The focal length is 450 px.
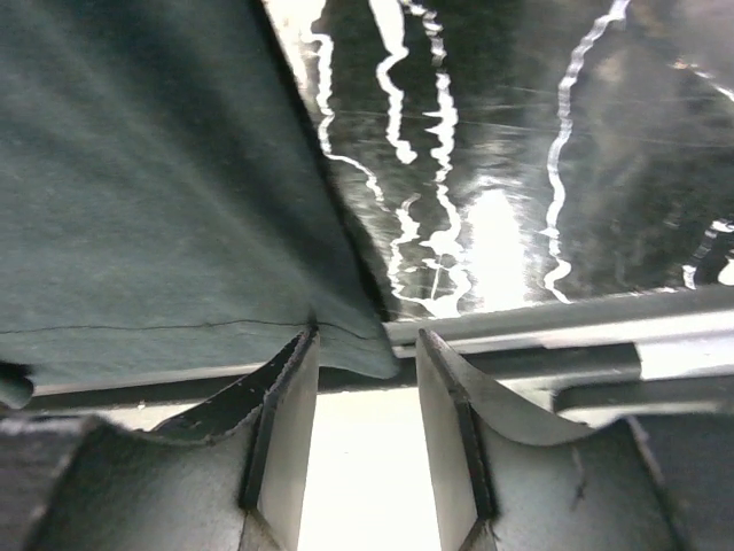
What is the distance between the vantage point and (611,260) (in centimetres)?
12.8

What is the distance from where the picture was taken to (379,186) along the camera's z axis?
115 millimetres

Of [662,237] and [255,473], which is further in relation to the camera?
[662,237]

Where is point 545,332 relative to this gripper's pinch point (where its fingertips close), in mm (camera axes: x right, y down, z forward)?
(66, 0, 17)

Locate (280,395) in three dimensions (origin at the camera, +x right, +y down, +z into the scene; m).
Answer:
(-0.019, 0.023, 0.091)

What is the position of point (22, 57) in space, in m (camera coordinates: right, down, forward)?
(-0.075, -0.047, 0.095)

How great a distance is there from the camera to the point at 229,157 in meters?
0.113

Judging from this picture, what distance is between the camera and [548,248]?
0.416 ft

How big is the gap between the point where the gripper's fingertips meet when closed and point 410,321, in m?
0.018

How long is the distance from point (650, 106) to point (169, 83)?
104 mm

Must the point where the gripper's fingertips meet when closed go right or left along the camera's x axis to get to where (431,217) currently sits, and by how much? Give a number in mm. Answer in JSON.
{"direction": "right", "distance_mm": 18}

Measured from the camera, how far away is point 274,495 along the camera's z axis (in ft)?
0.272

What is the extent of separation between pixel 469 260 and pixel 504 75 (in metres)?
0.054

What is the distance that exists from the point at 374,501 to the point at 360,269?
22.1 centimetres

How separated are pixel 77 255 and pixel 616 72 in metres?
0.161

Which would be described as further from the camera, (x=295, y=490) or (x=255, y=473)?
(x=295, y=490)

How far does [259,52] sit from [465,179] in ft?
0.180

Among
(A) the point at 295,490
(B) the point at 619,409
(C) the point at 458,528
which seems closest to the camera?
(C) the point at 458,528

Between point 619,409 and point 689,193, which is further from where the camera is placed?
point 619,409

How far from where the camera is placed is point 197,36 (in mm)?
91

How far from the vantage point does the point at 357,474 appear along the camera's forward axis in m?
0.264

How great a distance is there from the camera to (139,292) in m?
0.158

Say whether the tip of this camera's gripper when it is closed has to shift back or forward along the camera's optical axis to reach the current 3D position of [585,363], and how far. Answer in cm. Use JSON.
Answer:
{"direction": "forward", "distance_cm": 2.4}

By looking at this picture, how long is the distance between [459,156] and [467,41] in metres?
0.026

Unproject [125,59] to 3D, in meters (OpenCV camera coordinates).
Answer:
(-0.052, -0.047, 0.094)

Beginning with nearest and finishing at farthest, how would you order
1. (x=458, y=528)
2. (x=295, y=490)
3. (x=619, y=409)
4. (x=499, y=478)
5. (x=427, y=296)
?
(x=499, y=478) → (x=458, y=528) → (x=295, y=490) → (x=427, y=296) → (x=619, y=409)

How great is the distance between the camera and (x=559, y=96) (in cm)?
9.4
